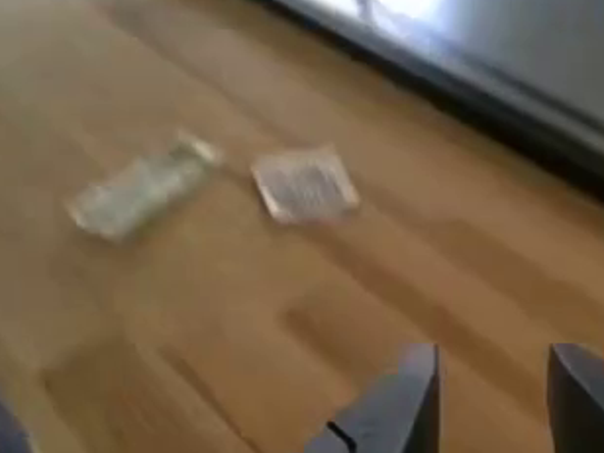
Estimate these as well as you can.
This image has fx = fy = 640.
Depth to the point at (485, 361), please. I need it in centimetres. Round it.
~28 cm
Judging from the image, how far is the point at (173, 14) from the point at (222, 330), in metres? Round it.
~0.31 m
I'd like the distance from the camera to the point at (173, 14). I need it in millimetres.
~523 mm
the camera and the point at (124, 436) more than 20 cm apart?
Yes
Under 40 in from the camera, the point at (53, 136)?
Yes
